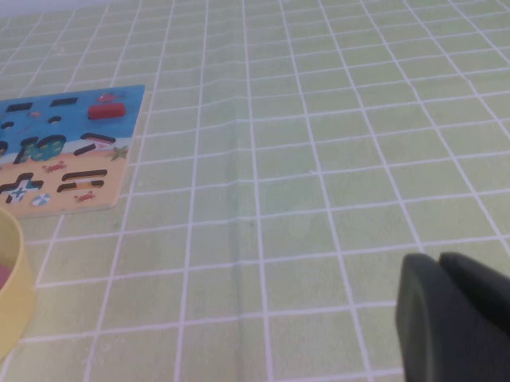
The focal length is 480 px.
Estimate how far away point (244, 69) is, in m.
0.49
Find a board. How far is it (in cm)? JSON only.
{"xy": [64, 158], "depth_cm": 40.2}
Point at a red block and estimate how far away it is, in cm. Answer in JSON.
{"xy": [98, 111], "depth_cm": 44.2}
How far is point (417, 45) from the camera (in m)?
0.48
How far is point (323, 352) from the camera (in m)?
0.24
